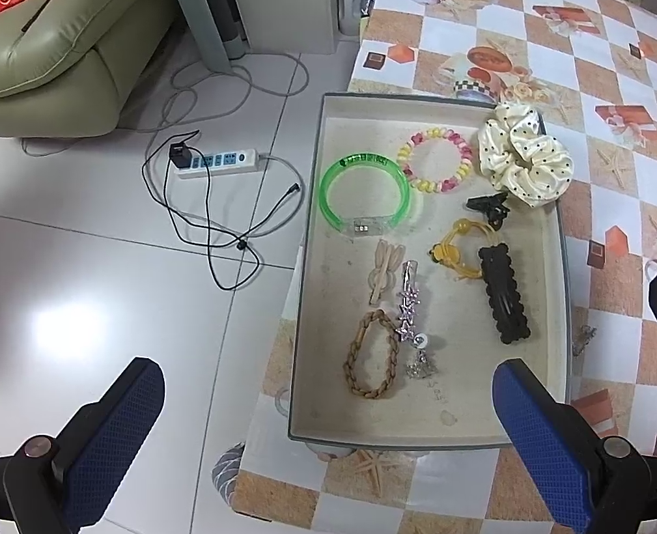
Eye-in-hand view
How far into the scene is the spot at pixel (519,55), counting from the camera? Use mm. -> 387mm
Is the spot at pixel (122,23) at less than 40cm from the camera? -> no
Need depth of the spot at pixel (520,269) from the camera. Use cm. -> 31.6cm
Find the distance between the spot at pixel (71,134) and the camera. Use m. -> 0.903m
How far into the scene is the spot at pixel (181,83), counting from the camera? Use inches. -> 43.6in
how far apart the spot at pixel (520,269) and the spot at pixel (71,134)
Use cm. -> 111.6cm
